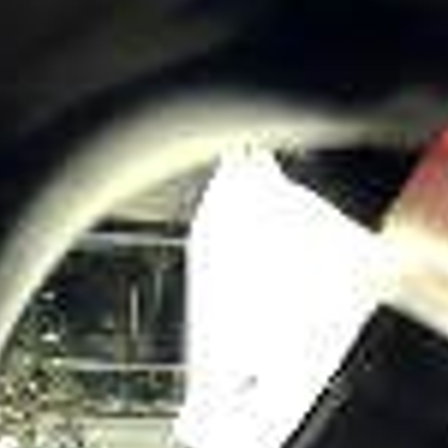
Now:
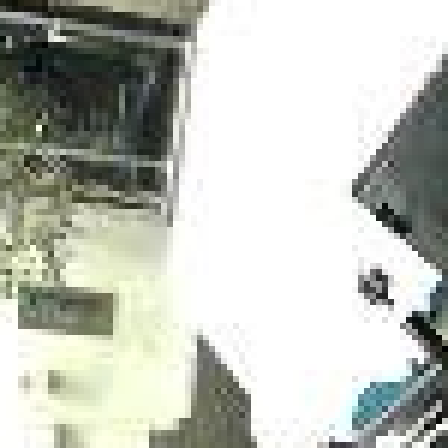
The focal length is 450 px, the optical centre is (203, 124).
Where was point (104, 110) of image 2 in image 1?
[115, 313]
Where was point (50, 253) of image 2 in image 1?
out of view
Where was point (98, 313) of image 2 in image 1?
out of view
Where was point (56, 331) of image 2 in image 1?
out of view
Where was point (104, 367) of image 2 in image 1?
out of view
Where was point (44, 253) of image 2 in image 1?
out of view
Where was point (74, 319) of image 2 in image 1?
out of view
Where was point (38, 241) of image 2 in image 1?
out of view
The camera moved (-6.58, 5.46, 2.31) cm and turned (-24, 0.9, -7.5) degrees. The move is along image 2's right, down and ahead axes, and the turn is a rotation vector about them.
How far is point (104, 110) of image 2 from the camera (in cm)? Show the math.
Match in image 1: (115, 313)
Lens distortion: too large to triangulate
Estimated depth ≈ 406.5 cm
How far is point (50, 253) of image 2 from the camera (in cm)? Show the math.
Match in image 1: out of view, so can't triangulate
Estimated depth ≈ 229.3 cm
